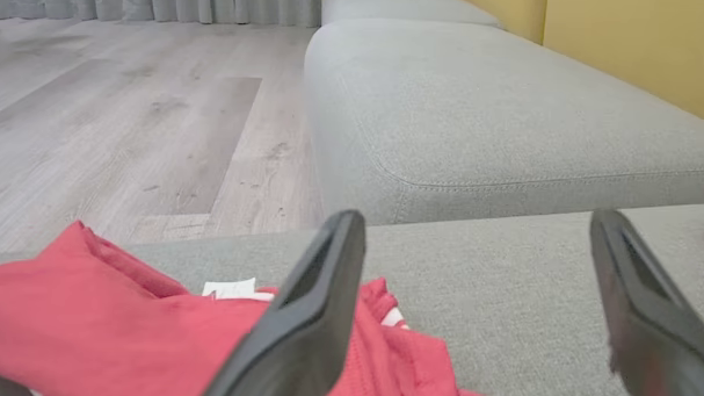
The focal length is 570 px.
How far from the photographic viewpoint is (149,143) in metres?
1.68

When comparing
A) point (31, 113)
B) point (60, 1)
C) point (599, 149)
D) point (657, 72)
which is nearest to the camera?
point (599, 149)

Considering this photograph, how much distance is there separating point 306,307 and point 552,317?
0.25 m

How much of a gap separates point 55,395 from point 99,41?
307.8 centimetres

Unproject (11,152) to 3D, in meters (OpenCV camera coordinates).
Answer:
(-0.841, -0.116, 1.610)

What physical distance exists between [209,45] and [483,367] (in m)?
2.85

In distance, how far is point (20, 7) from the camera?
3486mm

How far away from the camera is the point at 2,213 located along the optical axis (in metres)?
1.30

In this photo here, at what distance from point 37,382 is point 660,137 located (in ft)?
2.29

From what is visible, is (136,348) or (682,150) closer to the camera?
(136,348)

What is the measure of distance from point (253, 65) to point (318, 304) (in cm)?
256.4

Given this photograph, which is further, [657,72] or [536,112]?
[657,72]

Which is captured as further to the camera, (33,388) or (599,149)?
(599,149)

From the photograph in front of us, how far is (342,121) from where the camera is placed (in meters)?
0.85

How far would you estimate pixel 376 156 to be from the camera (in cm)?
68.1

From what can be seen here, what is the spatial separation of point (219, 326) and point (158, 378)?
45 millimetres

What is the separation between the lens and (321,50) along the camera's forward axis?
1.30 meters

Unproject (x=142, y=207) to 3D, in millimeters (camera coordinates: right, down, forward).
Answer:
(-433, 18, 1319)

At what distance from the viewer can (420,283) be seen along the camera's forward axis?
339 millimetres

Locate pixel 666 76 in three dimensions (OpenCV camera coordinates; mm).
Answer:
(585, -230, 966)

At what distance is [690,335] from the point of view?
7.0 cm

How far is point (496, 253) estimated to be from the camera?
14.68 inches

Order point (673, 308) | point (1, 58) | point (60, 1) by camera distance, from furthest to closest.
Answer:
point (60, 1) > point (1, 58) > point (673, 308)
